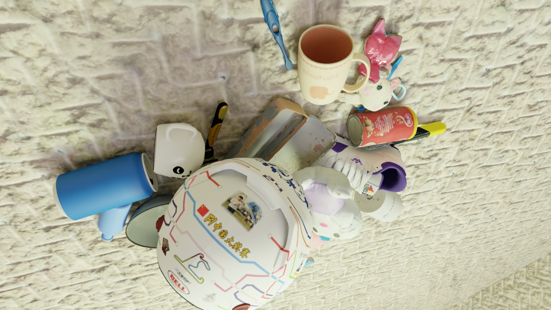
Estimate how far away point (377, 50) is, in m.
0.620
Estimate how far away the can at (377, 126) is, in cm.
77.4
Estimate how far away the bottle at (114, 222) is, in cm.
74.2
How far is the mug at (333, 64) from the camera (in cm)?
60.9
